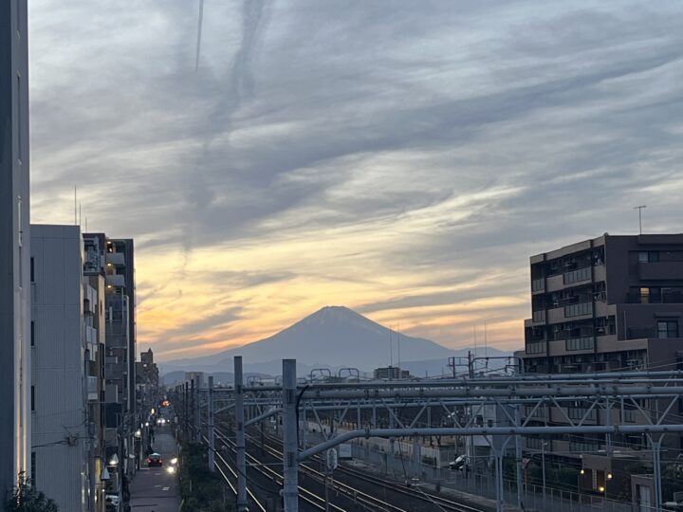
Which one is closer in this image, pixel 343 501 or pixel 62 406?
pixel 62 406

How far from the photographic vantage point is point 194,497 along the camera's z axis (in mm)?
38969

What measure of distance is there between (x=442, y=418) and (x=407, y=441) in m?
11.6

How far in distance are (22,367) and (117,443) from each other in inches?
1222

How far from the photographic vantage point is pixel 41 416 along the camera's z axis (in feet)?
123

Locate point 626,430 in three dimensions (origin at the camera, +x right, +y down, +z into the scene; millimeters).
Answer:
(5723, 3514, 19406)

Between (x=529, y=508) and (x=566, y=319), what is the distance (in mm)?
19239

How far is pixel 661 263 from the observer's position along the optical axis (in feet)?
171

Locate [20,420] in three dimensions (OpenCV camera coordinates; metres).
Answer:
(-7.19, 3.68, 21.64)

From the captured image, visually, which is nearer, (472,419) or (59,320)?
(472,419)

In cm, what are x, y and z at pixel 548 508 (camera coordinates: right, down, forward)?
(785, 957, 3659)

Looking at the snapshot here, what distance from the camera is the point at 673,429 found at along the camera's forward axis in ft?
65.0

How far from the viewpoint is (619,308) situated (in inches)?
1957

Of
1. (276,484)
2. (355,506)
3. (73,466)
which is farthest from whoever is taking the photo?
(276,484)

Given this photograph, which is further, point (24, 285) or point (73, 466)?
point (73, 466)

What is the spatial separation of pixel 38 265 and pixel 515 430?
24587 millimetres

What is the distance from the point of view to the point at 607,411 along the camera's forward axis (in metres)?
21.4

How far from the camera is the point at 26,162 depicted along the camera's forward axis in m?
23.0

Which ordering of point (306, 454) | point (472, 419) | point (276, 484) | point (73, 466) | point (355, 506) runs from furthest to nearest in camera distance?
point (276, 484) > point (355, 506) > point (73, 466) > point (472, 419) > point (306, 454)

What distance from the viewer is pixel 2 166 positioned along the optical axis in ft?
65.5

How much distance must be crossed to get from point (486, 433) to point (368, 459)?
51791 mm

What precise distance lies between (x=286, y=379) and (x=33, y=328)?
22200 mm

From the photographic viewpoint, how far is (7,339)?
2008 cm
